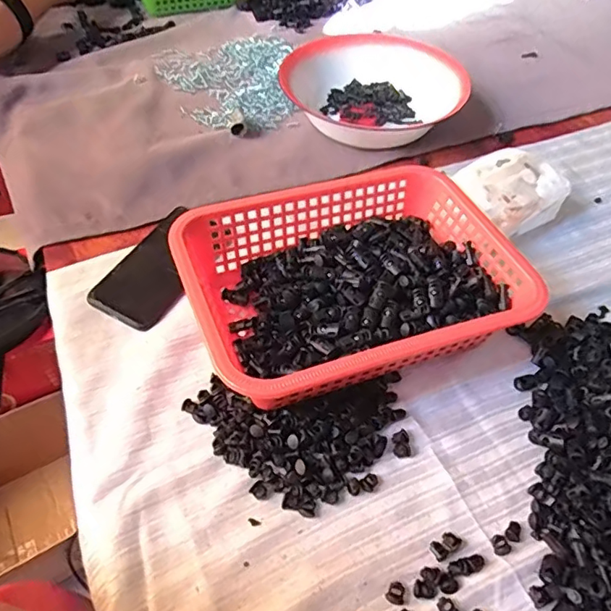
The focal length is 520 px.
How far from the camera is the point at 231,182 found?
0.644 m

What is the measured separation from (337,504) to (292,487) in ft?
0.127

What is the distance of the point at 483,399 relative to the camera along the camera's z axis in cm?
47.6

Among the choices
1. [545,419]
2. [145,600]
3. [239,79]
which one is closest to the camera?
[145,600]

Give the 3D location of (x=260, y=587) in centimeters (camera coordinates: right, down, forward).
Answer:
(-3.2, 20.4, 37.5)

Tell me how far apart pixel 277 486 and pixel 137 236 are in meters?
0.323

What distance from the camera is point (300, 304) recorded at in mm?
480

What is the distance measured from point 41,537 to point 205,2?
0.944 meters

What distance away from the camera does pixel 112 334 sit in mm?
501

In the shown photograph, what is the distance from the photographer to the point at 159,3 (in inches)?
34.52

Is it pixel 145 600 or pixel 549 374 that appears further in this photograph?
pixel 549 374

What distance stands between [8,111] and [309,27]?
19.99 inches

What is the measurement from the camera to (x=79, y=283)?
535 mm

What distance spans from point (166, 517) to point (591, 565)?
318mm

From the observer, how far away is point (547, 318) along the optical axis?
531 mm

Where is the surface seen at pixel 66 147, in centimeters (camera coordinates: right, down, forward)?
(-30.0, -19.9, 65.3)

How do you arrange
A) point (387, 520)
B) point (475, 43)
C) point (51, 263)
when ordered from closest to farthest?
point (387, 520)
point (51, 263)
point (475, 43)

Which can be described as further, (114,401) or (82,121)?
(82,121)

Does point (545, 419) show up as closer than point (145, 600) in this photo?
No

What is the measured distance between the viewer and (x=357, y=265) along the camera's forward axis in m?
0.495

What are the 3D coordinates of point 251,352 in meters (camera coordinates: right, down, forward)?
(-0.048, 0.042, 0.461)

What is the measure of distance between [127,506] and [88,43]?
2.388 ft

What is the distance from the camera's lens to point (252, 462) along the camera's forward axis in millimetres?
425
